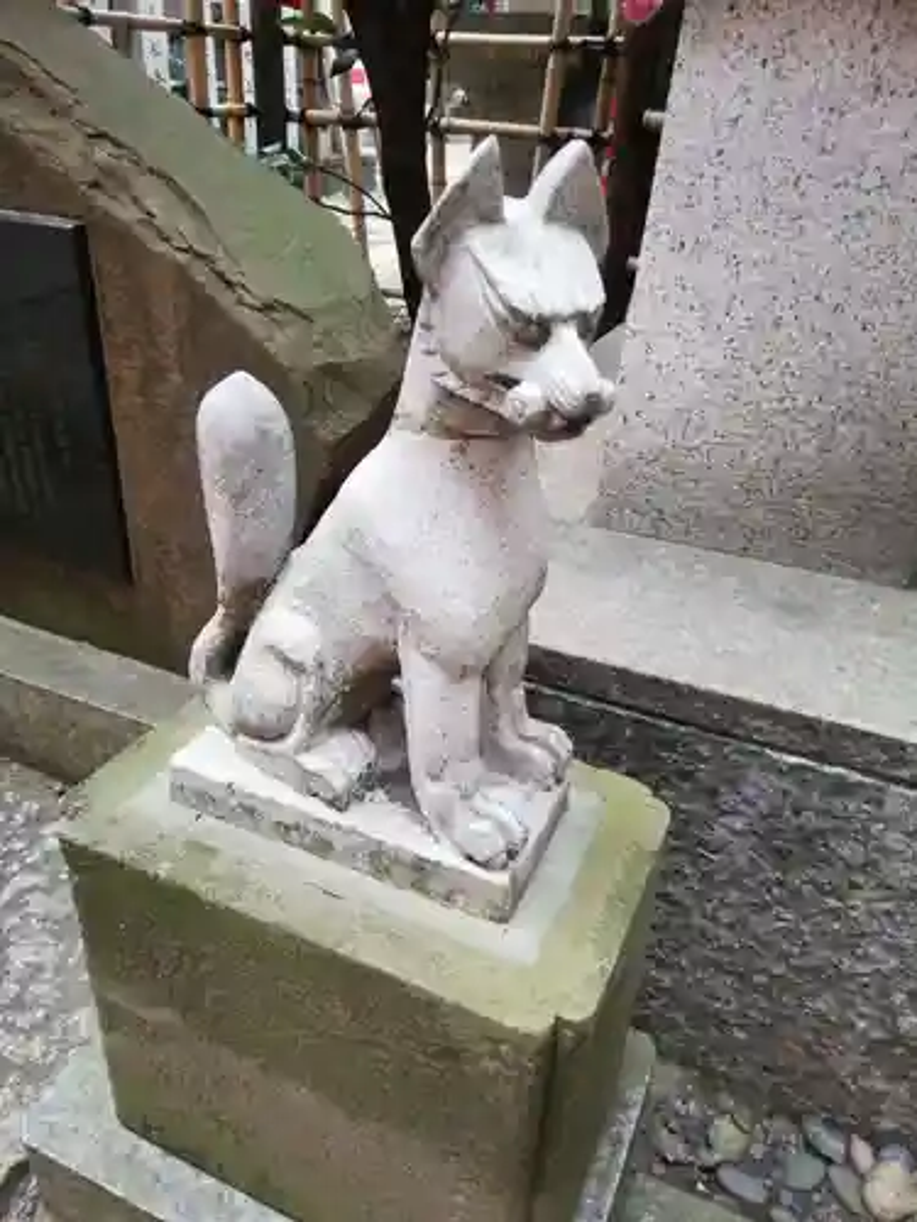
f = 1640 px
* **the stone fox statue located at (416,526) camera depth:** 119 cm
